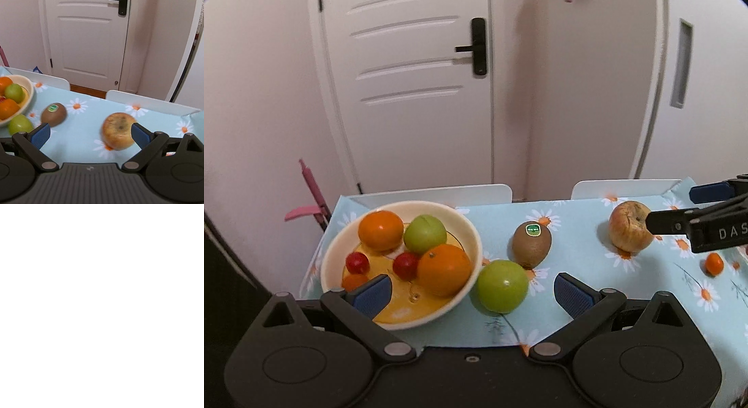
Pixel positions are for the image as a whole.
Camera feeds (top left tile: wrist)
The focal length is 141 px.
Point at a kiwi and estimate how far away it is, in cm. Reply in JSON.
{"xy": [53, 114], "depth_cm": 29.0}
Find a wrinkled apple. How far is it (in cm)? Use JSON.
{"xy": [117, 130], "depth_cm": 23.7}
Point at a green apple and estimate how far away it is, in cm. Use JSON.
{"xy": [20, 124], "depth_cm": 25.1}
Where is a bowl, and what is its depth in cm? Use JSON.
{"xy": [30, 90], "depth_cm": 35.8}
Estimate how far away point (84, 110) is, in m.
0.340
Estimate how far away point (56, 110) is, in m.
0.295
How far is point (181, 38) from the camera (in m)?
0.310
